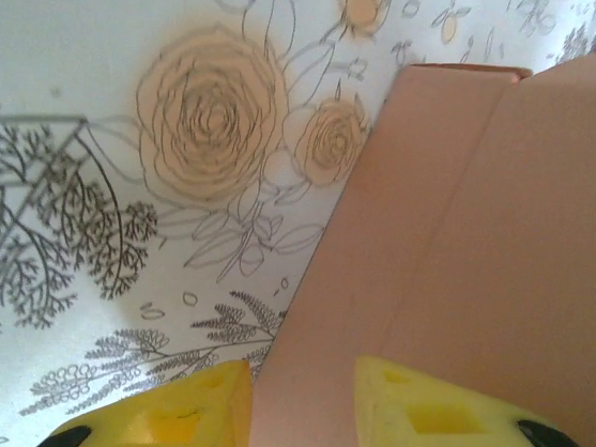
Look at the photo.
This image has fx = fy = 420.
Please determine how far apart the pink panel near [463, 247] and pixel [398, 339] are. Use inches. 1.2
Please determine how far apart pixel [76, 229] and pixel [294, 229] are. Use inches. 2.5
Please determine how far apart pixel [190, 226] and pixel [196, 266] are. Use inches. 0.5
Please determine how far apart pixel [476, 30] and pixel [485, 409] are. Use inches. 5.7
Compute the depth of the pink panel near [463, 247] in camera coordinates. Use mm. 104
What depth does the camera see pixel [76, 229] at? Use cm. 8.3
